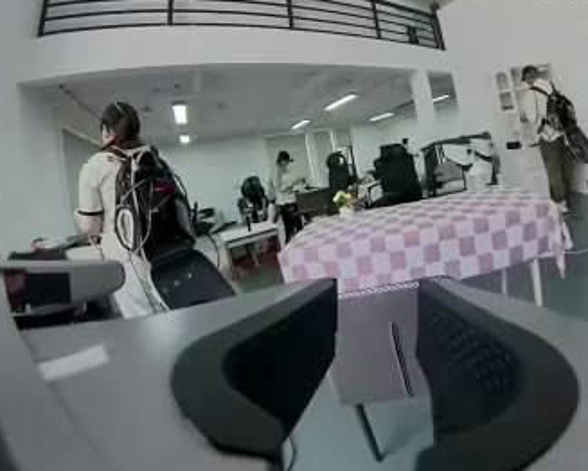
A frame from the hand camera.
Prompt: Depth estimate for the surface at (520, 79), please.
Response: 233 centimeters

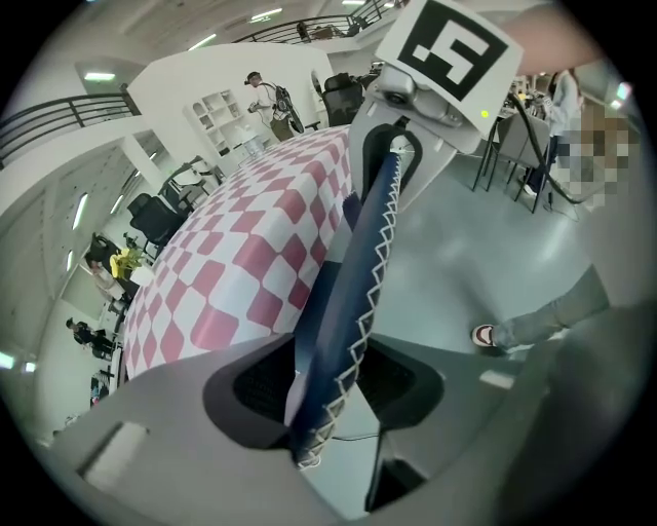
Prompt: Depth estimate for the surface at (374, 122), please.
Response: 11 centimeters

